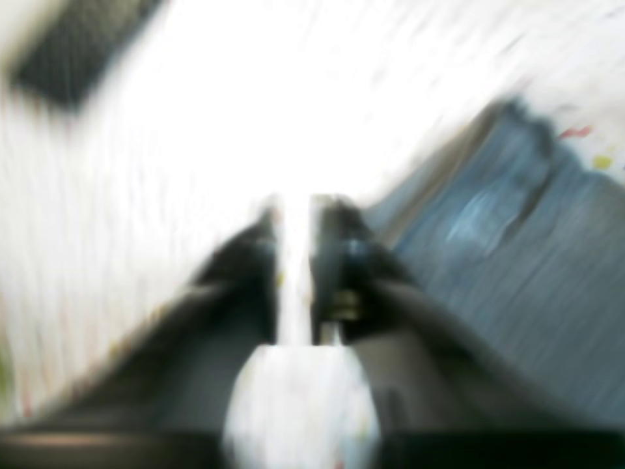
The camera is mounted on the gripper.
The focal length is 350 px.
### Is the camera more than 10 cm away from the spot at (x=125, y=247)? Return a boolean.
True

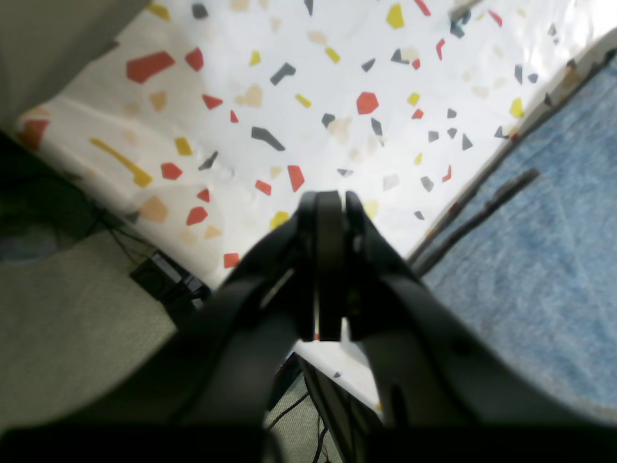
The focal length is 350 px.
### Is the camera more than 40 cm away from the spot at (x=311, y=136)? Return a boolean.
False

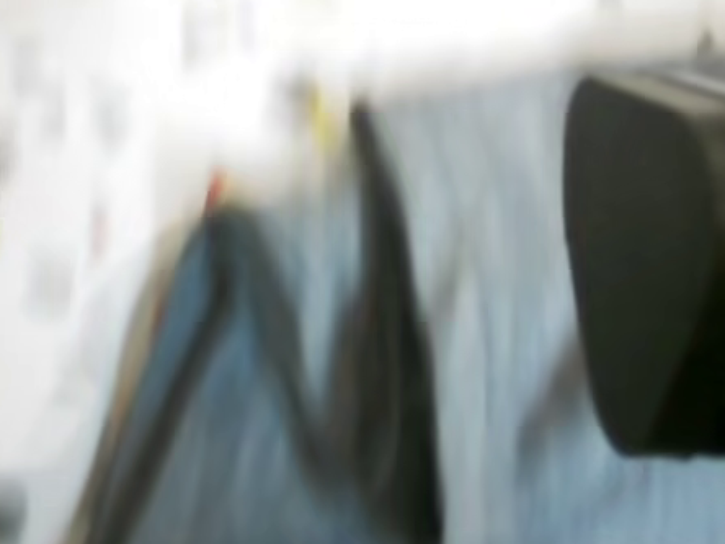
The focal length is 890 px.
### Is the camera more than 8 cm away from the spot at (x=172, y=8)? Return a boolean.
True

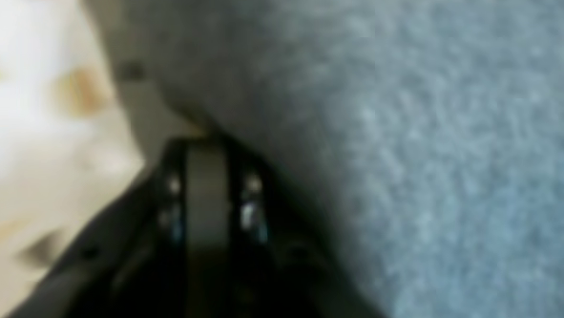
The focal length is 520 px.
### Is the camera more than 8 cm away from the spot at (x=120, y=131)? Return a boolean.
True

